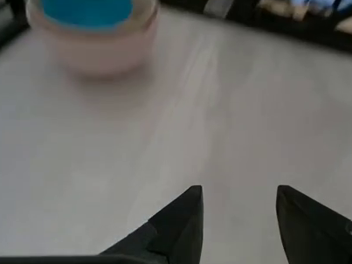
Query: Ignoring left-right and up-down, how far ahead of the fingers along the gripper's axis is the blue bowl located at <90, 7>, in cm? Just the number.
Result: 35.7
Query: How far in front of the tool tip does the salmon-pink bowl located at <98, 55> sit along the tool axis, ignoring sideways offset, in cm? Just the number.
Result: 33.3
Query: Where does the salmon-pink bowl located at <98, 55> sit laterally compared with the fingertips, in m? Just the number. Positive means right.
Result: -0.178
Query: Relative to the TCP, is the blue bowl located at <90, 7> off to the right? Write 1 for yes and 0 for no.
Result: 0
